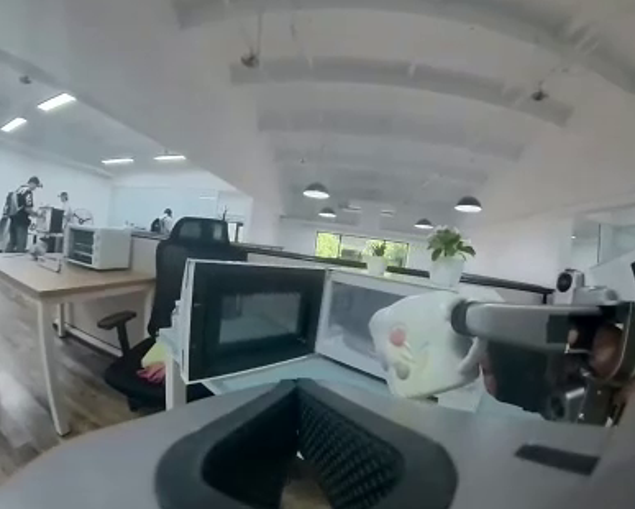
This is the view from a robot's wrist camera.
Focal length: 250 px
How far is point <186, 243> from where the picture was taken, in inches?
49.7 inches.

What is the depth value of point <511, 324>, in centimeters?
14.2 centimeters.

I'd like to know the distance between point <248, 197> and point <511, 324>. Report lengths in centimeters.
579.9 centimeters.

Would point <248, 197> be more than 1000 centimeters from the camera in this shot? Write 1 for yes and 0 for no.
0

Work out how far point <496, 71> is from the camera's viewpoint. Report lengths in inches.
95.8 inches.

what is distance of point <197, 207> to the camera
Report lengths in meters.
5.122 meters.

